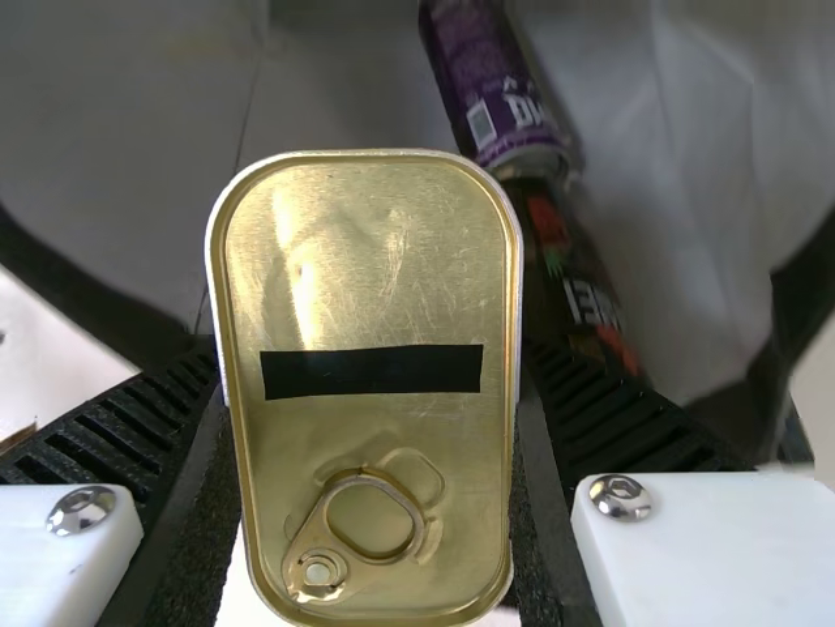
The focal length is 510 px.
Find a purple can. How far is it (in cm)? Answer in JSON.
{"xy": [493, 79], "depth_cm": 28.3}
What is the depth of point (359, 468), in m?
0.096
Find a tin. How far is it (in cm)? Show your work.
Location: (372, 301)
Edges: (223, 387), (517, 387)
Apparent span = 517 − 223 = 294 px
Physical span ≈ 5.3 cm
Depth = focal length × physical span / apparent span = 510 × 5.3 / 294 = 9.2 cm
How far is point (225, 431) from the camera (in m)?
0.089
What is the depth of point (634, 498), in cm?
6.3
